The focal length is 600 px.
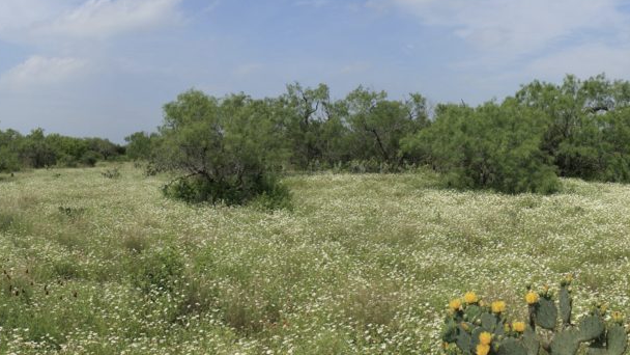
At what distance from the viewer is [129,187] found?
94.6 feet

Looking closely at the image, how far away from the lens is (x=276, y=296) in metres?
9.35

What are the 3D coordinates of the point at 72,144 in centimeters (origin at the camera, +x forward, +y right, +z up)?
(6741, -2496, 328)

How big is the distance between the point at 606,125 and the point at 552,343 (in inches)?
1374

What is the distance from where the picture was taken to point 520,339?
17.3 ft

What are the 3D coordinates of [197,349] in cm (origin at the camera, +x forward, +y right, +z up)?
(713, -133, -198)

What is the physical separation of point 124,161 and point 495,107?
4587cm

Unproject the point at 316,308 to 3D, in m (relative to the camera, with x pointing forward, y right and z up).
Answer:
(8.40, 0.03, -1.83)

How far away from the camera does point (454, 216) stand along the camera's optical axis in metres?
17.4

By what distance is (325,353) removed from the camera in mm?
6513

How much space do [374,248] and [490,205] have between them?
9.34m

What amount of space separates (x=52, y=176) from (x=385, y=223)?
3032cm

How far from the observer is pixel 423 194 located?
24794 mm

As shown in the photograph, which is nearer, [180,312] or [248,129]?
[180,312]

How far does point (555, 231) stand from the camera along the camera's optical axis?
1455 centimetres

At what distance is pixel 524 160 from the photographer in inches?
1062

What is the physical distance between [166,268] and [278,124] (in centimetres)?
3887

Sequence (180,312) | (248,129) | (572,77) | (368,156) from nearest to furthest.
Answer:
(180,312) < (248,129) < (572,77) < (368,156)

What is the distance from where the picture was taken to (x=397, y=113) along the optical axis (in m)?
44.4

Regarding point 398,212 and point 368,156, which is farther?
point 368,156

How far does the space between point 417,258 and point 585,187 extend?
1954 centimetres

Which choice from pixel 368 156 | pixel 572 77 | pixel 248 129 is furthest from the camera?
pixel 368 156
